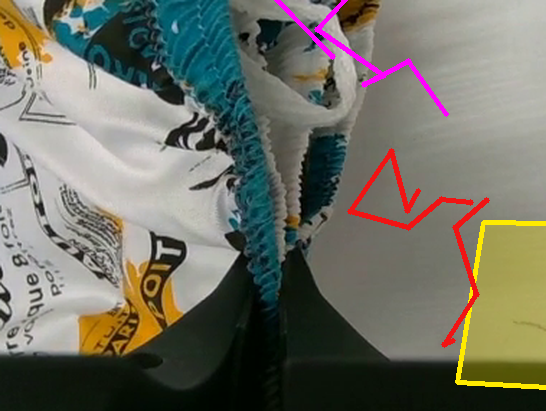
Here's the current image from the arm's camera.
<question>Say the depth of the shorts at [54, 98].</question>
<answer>~6.2 inches</answer>
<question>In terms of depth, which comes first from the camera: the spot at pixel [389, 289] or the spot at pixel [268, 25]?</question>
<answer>the spot at pixel [268, 25]</answer>
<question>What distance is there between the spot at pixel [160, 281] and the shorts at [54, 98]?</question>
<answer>~2.4 inches</answer>
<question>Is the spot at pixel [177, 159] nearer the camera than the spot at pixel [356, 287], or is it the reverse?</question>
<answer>the spot at pixel [177, 159]</answer>
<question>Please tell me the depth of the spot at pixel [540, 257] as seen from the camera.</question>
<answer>~9.0 inches</answer>
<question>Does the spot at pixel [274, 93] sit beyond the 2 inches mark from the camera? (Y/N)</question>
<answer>Y</answer>
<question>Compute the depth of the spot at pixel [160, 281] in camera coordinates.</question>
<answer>~6.9 inches</answer>
